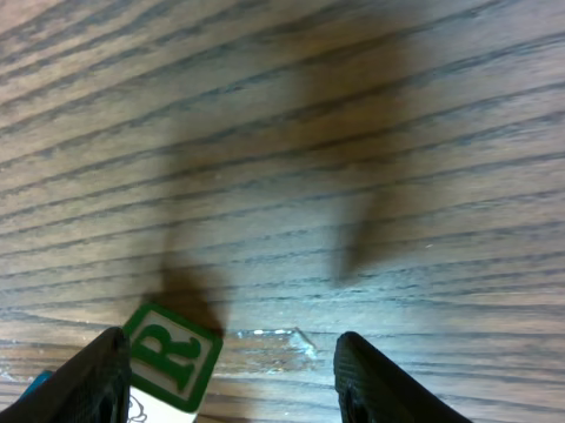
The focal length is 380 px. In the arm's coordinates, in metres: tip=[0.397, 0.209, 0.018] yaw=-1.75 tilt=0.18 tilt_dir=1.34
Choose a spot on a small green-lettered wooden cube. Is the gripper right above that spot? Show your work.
Small green-lettered wooden cube: at (175, 347)
Where the gripper would land: (254, 294)
Offset right in the picture ~ -0.022 m
Offset up in the picture ~ -0.014 m
Picture right, in the arm's axes = (cos(yaw), sin(yaw)) = (cos(-1.75), sin(-1.75)) = (-0.178, -0.984)
Picture up, in the arm's axes = (-sin(yaw), cos(yaw)) = (0.984, -0.178)
Move = offset right * picture right + offset up * picture up = -0.022 * (-0.178, -0.984) + (-0.014) * (0.984, -0.178) = (-0.010, 0.024) m
New position = tip + move = (0.397, 0.209) + (-0.010, 0.024) = (0.387, 0.233) m
Distance to move = sqrt((-0.010)**2 + 0.024**2) = 0.026 m
Lined up (within 0.02 m)? 0.026 >= 0.02, so no
